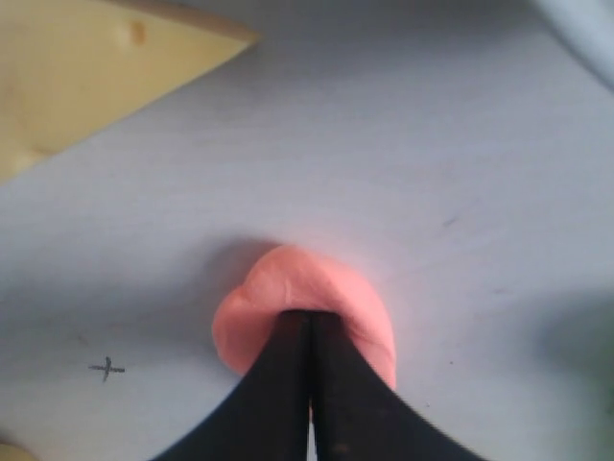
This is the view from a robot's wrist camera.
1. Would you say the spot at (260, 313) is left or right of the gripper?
Left
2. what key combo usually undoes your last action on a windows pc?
ctrl + z
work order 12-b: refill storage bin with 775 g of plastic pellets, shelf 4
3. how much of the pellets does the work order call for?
775 g
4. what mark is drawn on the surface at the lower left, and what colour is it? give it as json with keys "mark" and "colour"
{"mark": "cross", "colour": "black"}
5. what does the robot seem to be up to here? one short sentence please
it seems to be reaching down to grab a soft-looking object with its gripper.
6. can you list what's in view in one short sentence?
there's a pinkish-orange lump, a dark gripper, a yellow wedge-shaped piece, something dark green at the right edge and a pale grey surface.
